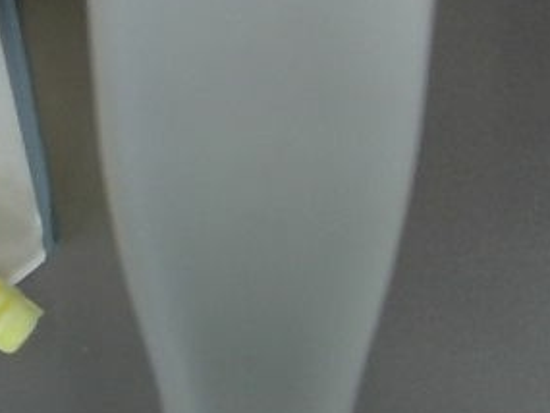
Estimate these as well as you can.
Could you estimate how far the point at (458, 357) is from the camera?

~24.0 centimetres

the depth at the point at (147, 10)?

~10.4 centimetres

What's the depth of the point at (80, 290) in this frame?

~25.3 centimetres

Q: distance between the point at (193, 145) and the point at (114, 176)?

~1.3 centimetres

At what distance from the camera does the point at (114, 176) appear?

~11.6 centimetres

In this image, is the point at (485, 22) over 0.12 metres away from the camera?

Yes

